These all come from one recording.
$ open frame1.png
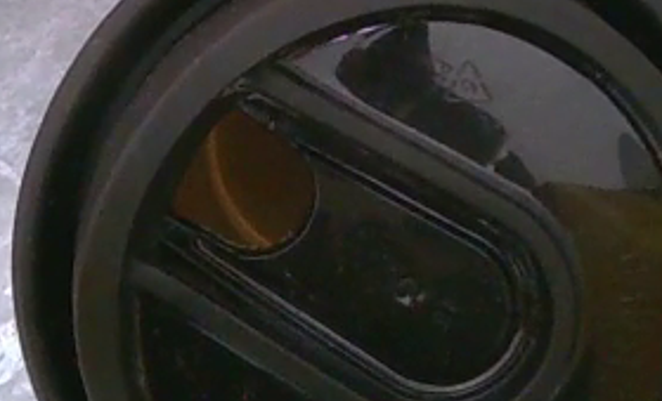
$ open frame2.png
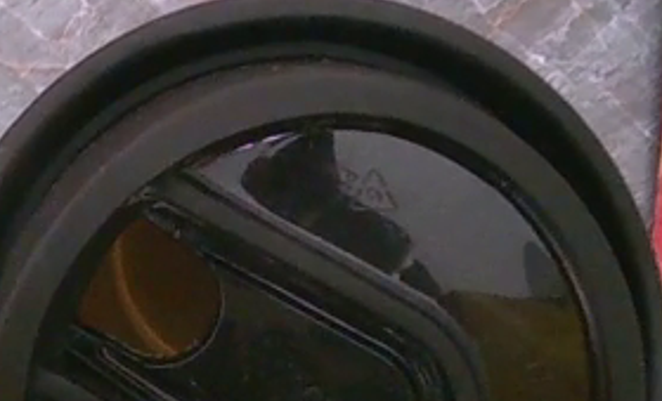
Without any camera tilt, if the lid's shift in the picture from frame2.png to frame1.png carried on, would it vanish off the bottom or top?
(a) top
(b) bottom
a
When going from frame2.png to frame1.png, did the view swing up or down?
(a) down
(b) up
a
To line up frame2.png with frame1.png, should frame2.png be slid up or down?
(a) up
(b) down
a
